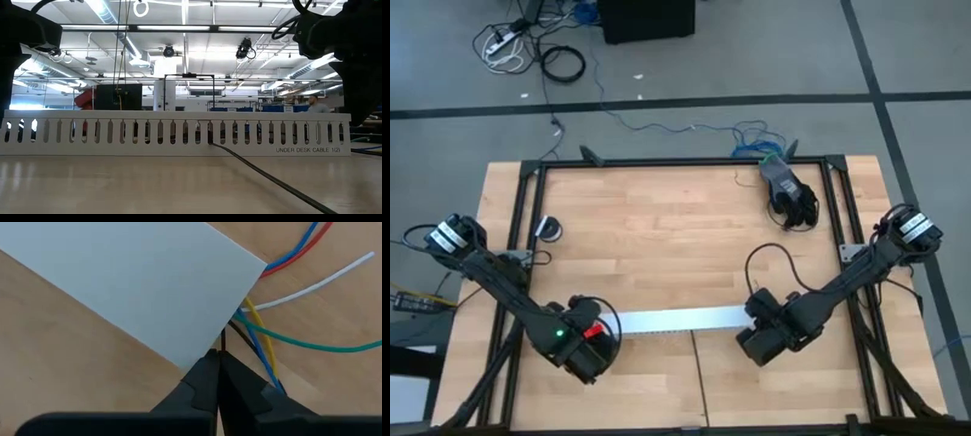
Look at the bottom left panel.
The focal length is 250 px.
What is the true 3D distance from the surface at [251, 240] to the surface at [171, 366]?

91 millimetres

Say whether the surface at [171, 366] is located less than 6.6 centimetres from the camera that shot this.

no

